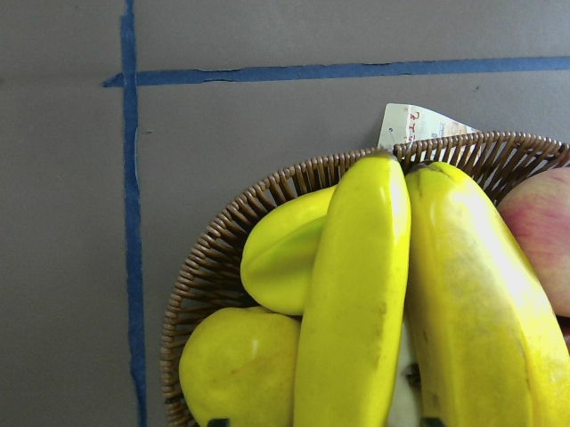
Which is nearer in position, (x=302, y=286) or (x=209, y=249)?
(x=302, y=286)

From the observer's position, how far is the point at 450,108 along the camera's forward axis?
0.294 metres

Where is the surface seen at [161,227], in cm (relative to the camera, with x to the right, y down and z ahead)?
(-8.2, 1.0, 27.0)

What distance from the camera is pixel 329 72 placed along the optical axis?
0.290 meters

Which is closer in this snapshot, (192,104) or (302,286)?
(302,286)

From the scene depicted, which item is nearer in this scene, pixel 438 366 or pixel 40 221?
pixel 438 366

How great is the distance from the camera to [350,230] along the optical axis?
0.563 ft

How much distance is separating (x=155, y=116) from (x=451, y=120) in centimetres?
20.4

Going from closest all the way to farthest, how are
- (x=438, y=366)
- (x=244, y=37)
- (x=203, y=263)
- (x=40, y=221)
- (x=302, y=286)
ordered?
(x=438, y=366) → (x=302, y=286) → (x=203, y=263) → (x=40, y=221) → (x=244, y=37)

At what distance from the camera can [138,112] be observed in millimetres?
276

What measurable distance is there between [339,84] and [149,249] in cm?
17.2

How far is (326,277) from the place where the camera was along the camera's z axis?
17.2 cm

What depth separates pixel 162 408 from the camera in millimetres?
260

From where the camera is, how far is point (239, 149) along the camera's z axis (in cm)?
27.9

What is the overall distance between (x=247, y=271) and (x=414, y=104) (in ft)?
0.570

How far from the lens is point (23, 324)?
0.848 ft

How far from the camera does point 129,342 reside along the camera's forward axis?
0.262m

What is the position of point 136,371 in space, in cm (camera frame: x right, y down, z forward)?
(-9.5, 10.1, 26.1)

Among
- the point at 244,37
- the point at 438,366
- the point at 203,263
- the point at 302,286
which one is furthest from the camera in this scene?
the point at 244,37

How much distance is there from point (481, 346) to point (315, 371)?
69mm

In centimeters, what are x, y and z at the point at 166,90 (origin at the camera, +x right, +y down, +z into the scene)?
(-8.1, -8.3, 27.9)

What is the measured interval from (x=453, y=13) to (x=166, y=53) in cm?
20.9

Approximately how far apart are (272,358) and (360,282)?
0.058m
